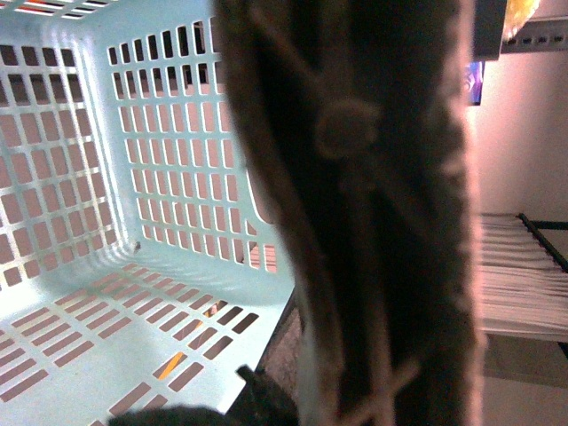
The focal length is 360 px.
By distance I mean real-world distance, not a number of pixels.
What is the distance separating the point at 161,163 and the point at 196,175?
1.63 inches

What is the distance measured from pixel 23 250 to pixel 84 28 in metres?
0.185

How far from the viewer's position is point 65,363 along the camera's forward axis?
9.45 inches

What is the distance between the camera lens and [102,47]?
289 mm

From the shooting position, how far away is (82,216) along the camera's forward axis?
0.345 metres

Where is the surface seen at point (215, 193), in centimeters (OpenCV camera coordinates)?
(-5.6, -2.0, 29.2)

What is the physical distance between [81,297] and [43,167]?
113mm

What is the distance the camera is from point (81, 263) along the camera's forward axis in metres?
0.321

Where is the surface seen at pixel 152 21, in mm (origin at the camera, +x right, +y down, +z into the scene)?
(-101, -151, 271)

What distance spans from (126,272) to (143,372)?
0.127m

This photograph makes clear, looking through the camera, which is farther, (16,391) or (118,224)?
(118,224)

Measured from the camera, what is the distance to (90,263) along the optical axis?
0.328 metres

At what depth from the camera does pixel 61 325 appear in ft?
0.889

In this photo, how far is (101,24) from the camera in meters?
0.279

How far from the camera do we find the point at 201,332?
255 mm

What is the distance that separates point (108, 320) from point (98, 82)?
19.8 centimetres

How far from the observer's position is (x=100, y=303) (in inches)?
11.54

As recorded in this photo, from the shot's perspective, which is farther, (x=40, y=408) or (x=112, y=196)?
(x=112, y=196)

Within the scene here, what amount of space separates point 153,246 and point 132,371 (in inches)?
5.75

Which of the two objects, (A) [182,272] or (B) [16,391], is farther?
(A) [182,272]

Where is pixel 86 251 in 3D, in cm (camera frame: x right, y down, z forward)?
(-18.4, 3.2, 32.9)
